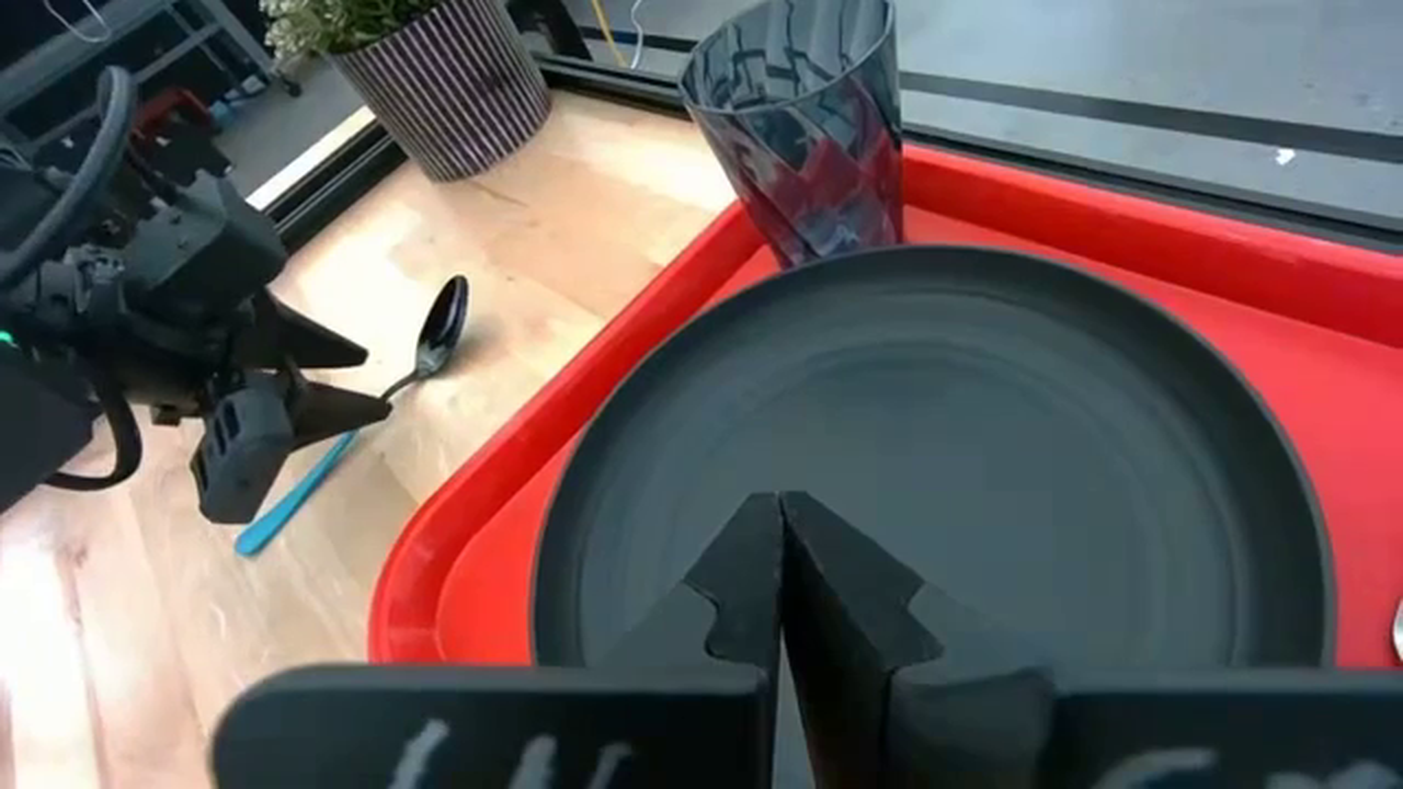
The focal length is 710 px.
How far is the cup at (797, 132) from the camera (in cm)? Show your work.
True span ≈ 7.7 cm
Opposite edges: (707, 137), (899, 128)
Span in pixels = √((899 − 707)² + (137 − 128)²) = 192 px
Distance from the camera = focal length × true span / span in pixels = 710 × 7.7 / 192 = 28.5 cm
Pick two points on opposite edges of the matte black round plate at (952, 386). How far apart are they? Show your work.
True span ≈ 24.1 cm
Opposite edges: (575, 455), (1292, 458)
Span in pixels = √((1292 − 575)² + (458 − 455)²) = 717 px
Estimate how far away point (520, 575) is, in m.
0.317
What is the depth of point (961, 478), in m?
0.261
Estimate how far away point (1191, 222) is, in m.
0.272
